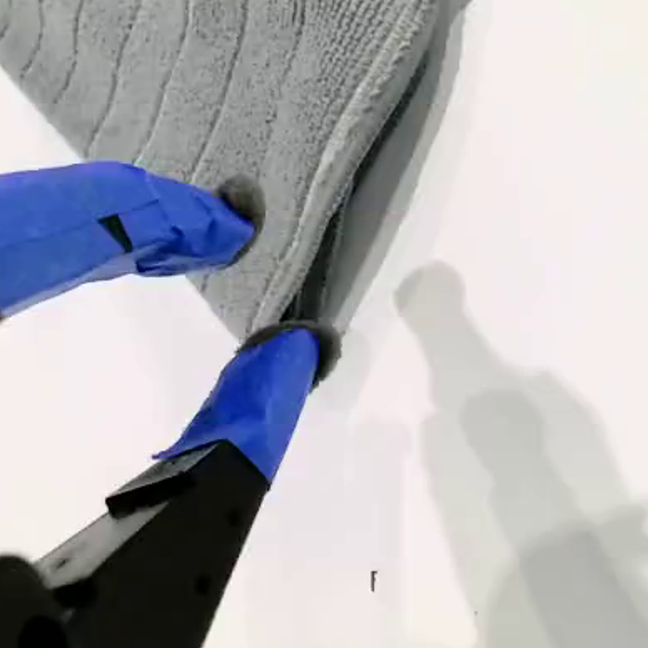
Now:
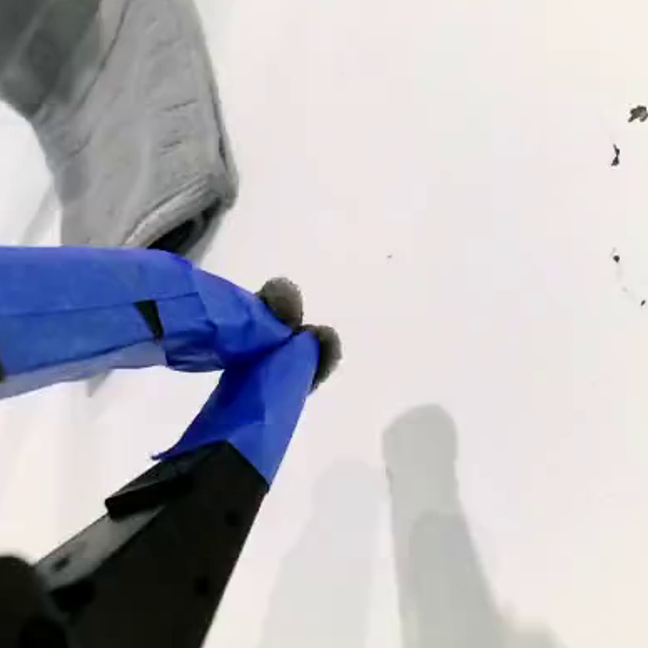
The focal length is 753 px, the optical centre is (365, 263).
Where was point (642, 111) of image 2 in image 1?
out of view
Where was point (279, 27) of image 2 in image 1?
out of view
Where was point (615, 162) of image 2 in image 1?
out of view
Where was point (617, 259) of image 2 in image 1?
out of view
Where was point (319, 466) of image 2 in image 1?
[526, 178]
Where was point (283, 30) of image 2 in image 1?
out of view
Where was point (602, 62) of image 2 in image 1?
out of view
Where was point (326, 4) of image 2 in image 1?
out of view
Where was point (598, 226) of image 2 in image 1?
out of view
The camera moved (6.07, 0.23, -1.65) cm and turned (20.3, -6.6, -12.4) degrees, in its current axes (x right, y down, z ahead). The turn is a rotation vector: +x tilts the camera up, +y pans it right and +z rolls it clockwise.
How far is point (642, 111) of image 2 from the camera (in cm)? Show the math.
In image 1: out of view, so can't triangulate
Depth ≈ 13.6 cm
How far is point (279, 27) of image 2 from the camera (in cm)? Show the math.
In image 1: out of view, so can't triangulate
Depth ≈ 26.3 cm
